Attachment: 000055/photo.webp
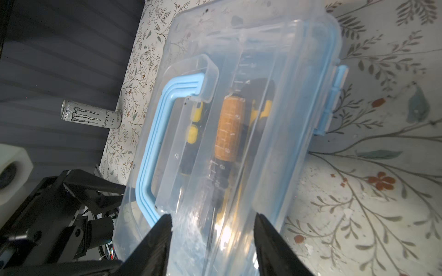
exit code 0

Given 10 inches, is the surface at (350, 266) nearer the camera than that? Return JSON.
{"answer": true}

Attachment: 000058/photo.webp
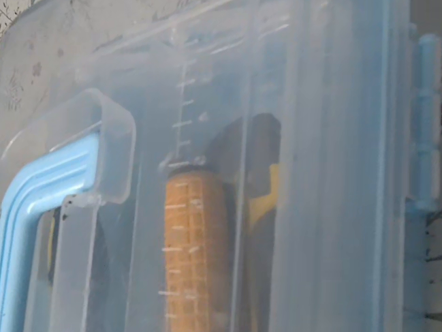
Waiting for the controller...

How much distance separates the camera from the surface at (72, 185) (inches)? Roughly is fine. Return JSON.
{"answer_in": 5}

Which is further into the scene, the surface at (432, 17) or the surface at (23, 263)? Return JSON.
{"answer": "surface at (432, 17)"}

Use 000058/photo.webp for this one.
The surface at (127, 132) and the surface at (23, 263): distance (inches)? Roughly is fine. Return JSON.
{"answer_in": 2}

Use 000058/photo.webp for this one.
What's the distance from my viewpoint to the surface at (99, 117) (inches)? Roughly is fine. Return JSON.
{"answer_in": 5}

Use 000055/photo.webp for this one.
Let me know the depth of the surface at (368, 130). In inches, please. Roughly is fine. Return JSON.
{"answer_in": 6}

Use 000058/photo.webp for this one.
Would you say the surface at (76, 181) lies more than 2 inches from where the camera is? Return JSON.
{"answer": true}

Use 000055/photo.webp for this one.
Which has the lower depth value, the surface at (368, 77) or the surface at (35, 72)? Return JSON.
{"answer": "surface at (368, 77)"}

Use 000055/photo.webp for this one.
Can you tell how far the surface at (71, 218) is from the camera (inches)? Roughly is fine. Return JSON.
{"answer_in": 7}

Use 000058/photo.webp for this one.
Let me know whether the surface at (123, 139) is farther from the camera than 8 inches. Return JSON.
{"answer": false}

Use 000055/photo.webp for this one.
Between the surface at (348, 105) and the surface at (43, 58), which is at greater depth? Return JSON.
{"answer": "surface at (43, 58)"}

